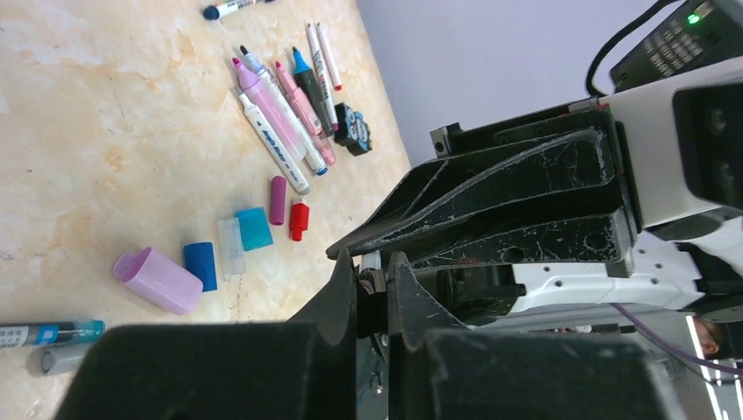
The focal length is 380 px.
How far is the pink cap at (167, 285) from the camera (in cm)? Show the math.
True size ≈ 4.7 cm
Opposite edges: (121, 255), (196, 304)
Apparent size = √((196 − 121)² + (304 − 255)²) = 90 px
Distance = focal length × true size ÷ apparent size = 380 × 4.7 ÷ 90 = 19.8 cm
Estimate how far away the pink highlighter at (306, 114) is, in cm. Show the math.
True size ≈ 11.4 cm
Opposite edges: (276, 63), (334, 160)
Apparent size = √((334 − 276)² + (160 − 63)²) = 113 px
Distance = focal length × true size ÷ apparent size = 380 × 11.4 ÷ 113 = 38.3 cm
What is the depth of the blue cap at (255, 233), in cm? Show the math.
True size ≈ 3.0 cm
Opposite edges: (248, 209), (259, 247)
Apparent size = √((259 − 248)² + (247 − 209)²) = 40 px
Distance = focal length × true size ÷ apparent size = 380 × 3.0 ÷ 40 = 28.5 cm
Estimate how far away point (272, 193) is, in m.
0.32
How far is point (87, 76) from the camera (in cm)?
20.8
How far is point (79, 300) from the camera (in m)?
0.18
